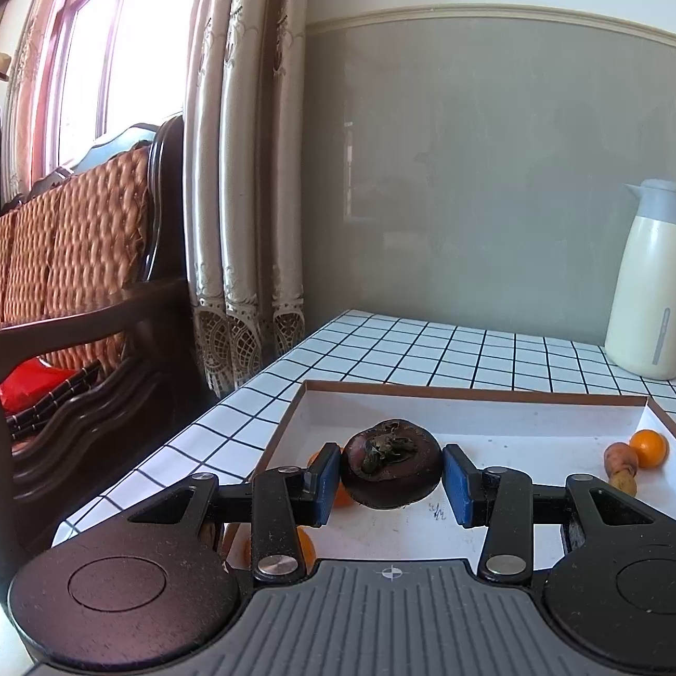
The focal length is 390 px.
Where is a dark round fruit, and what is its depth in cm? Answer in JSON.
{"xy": [391, 463], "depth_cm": 12.6}
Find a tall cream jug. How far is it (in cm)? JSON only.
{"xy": [659, 277], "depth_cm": 41.8}
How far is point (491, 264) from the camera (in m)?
0.613
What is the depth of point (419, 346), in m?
0.553
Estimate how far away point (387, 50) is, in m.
0.520
